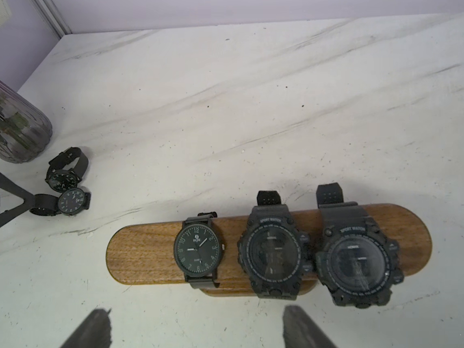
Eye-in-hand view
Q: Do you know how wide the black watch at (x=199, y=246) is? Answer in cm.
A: Somewhere near 4.2 cm.
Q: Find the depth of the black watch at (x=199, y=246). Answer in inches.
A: 8.8 in.
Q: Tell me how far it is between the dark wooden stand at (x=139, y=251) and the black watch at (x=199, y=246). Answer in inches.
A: Approximately 2.3 in.
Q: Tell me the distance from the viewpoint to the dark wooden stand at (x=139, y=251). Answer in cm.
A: Close to 24.4 cm.
